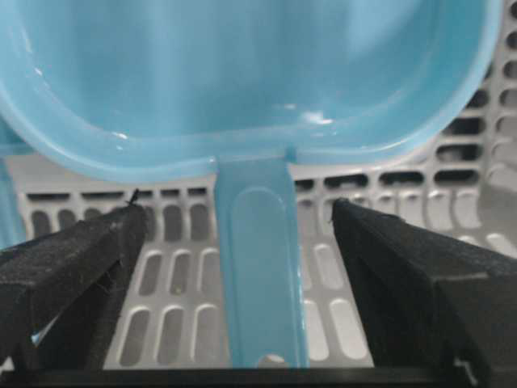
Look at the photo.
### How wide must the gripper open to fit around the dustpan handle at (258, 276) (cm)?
2.5 centimetres

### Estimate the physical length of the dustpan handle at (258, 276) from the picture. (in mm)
66 millimetres

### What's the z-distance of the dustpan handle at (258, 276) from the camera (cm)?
16.3 centimetres

